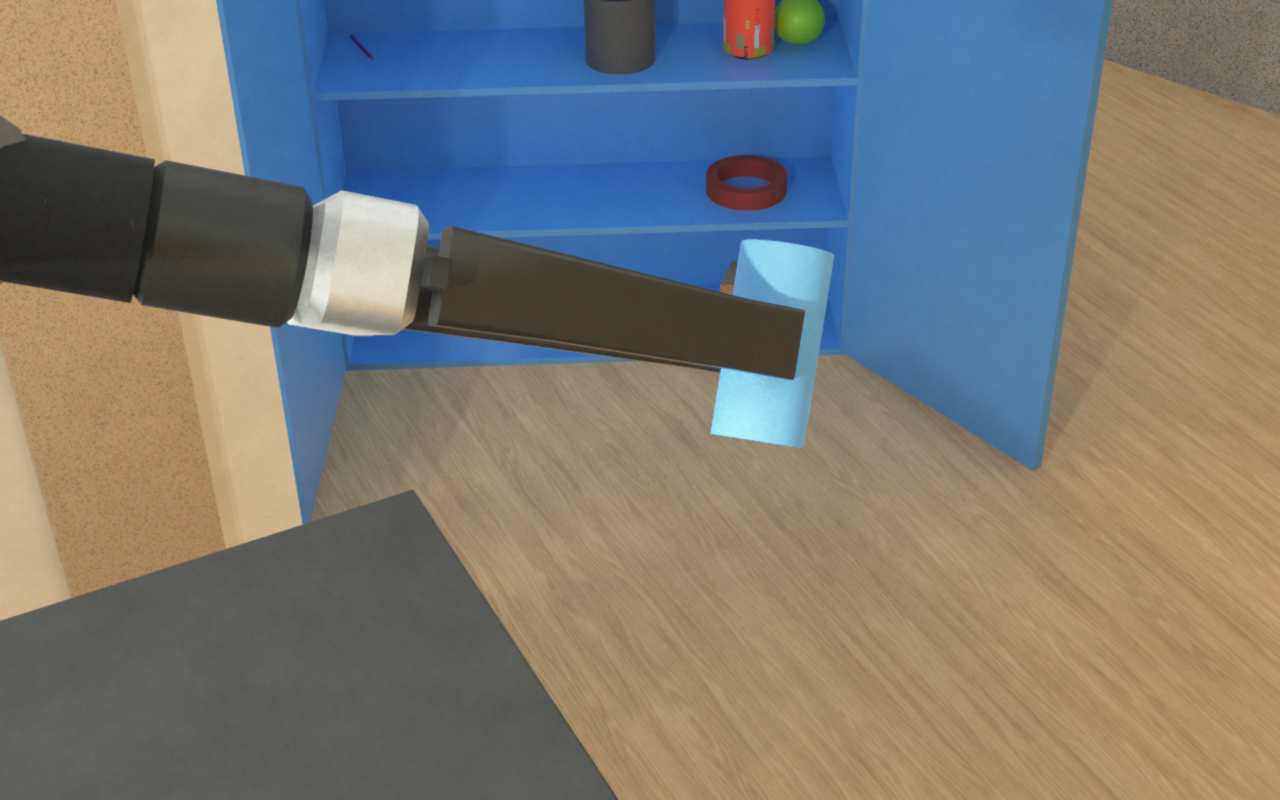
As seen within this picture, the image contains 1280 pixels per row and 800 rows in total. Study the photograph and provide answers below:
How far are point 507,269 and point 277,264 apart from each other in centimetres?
6.6

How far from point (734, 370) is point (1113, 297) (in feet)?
6.353

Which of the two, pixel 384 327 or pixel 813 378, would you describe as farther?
pixel 813 378

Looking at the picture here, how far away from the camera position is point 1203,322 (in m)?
2.322

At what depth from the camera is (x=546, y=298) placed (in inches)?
19.74

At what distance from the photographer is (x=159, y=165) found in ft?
1.639

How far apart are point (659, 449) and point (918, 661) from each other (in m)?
0.455

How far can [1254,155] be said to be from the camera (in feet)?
8.866

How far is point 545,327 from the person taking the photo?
19.75 inches

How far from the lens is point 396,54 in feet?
6.928

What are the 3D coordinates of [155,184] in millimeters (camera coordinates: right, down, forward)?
(-137, -61, 491)

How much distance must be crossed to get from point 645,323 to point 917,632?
4.544 ft

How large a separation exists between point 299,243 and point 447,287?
4.8 cm

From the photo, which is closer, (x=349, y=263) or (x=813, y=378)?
(x=349, y=263)

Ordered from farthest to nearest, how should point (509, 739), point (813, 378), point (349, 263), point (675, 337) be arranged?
point (509, 739) → point (813, 378) → point (675, 337) → point (349, 263)

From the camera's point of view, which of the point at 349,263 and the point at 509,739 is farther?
the point at 509,739

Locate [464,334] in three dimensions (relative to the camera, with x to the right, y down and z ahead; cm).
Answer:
(-5.7, -2.1, 56.6)

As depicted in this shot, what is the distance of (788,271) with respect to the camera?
55.4cm

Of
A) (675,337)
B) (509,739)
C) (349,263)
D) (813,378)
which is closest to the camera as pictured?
(349,263)

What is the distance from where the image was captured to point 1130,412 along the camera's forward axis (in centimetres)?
216.0

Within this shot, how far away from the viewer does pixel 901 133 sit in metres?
2.023

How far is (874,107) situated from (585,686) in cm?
76.5

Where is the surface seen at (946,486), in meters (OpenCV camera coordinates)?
(0.362, 0.102, 2.046)
